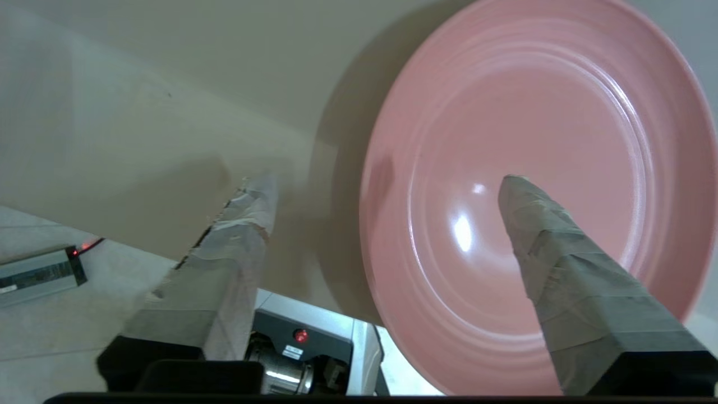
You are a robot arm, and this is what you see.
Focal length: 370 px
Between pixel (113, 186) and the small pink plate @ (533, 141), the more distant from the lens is the small pink plate @ (533, 141).
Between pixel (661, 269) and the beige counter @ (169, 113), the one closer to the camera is the beige counter @ (169, 113).
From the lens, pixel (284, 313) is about 830 mm away.
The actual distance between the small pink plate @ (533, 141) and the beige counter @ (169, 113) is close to 178 mm.
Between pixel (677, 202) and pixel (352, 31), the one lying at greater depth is pixel (677, 202).
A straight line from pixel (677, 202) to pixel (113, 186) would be 288 mm long.
